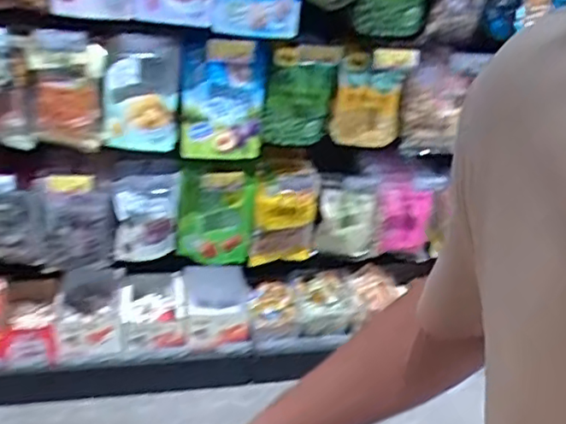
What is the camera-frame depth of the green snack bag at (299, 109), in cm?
149.2
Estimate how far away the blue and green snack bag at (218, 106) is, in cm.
138.5
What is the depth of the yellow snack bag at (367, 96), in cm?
155.1
